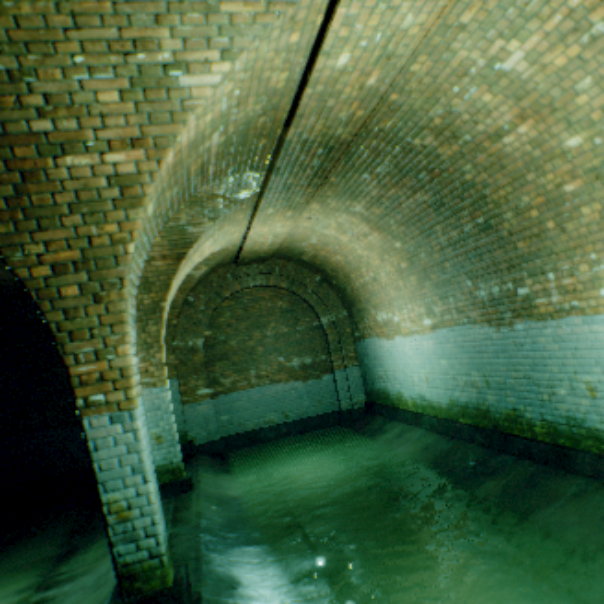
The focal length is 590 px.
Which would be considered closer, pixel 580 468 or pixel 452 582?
pixel 452 582

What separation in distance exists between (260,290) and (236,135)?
984cm

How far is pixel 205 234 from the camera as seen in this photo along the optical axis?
31.8ft

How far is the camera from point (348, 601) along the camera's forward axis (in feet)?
17.4

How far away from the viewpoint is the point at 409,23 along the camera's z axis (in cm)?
444

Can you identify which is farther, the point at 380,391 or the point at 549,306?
the point at 380,391

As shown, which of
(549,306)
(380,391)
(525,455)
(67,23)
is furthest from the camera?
(380,391)

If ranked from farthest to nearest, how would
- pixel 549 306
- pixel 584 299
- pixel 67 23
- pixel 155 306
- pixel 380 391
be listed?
pixel 380 391, pixel 155 306, pixel 549 306, pixel 584 299, pixel 67 23

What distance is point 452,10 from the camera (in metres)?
4.50

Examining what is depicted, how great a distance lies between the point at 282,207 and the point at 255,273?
5818 millimetres

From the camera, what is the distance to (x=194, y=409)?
14809mm

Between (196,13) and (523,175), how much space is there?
12.0 feet

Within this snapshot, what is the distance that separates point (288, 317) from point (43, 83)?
11755 mm

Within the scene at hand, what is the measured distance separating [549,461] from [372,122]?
4613 mm

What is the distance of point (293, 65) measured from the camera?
509 centimetres

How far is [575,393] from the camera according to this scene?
251 inches

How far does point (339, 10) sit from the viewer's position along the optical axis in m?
4.17

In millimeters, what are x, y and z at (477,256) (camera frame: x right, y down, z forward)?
(2455, -612, 7941)

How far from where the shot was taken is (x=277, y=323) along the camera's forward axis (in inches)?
622

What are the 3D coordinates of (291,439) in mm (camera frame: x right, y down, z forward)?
(-195, 3639, 15449)

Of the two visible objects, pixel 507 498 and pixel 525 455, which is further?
pixel 525 455

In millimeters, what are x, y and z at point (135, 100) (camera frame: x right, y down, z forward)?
(-1133, -1405, 4546)

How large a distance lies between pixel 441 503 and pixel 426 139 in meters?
4.59
